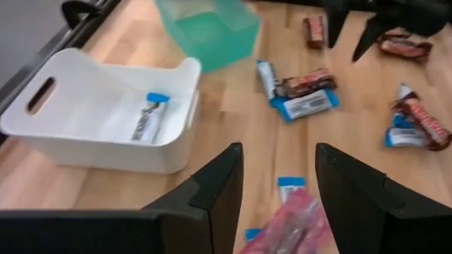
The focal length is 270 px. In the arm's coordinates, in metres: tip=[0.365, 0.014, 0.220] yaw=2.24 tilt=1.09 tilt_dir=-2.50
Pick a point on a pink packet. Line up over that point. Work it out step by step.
Pink packet: pixel (294, 222)
Where the gripper would land: below the image
Error right in the image ≈ 0.042 m
Error up in the image ≈ 0.045 m
Image right, in the arm's axes = (cos(yaw), sin(yaw)) = (cos(2.24), sin(2.24)) = (-0.620, 0.784)
Image up, in the arm's axes = (-sin(yaw), cos(yaw)) = (-0.784, -0.620)
Move = error right · image right + error up · image up = 0.042 · (-0.620, 0.784) + 0.045 · (-0.784, -0.620) = (-0.061, 0.005) m
Target = tip + move = (0.365, 0.014) + (-0.061, 0.005) = (0.304, 0.019) m
Distance to move = √((-0.061)² + 0.005²) = 0.061 m
Lined up before moving (within 0.02 m)? 0.061 ≥ 0.02, so no
